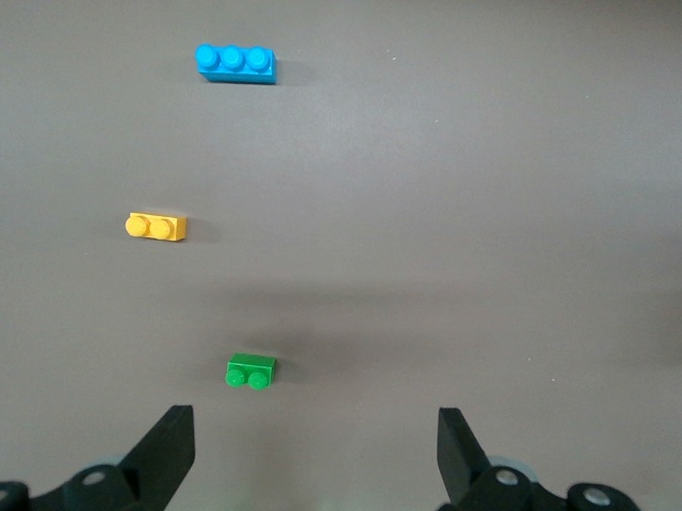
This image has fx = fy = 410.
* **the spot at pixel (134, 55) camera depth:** 0.552 meters.
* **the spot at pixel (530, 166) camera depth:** 0.590 meters.
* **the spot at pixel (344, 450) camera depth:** 0.654 meters.
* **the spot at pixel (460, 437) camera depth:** 0.126 meters.
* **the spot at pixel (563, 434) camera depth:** 0.660 meters.
